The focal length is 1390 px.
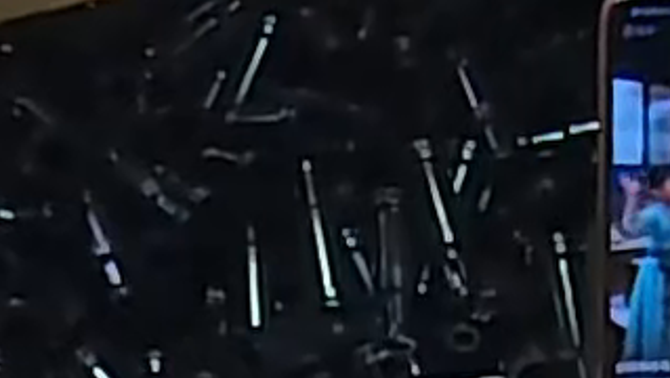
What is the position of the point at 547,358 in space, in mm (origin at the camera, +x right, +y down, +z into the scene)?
(83, 66, 538)

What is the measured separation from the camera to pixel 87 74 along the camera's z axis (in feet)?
2.181

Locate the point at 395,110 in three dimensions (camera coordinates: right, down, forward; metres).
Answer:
(0.025, -0.032, 0.568)

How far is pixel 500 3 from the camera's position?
0.623 metres

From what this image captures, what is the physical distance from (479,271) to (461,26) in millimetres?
129

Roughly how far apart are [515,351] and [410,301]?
0.047 meters

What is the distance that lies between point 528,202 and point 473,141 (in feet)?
0.126

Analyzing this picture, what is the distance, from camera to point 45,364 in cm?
52.9

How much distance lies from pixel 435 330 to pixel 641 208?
12.4cm

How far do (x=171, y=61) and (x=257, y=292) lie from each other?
15.1 centimetres

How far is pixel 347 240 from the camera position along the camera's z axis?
22.51 inches

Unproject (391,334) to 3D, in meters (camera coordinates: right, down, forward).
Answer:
(0.022, 0.057, 0.541)

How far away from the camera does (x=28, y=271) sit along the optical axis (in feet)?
1.818

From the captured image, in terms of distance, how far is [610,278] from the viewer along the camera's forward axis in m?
0.477

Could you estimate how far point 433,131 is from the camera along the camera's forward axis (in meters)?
0.577

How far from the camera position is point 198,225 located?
0.572 meters

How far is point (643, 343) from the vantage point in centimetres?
48.1
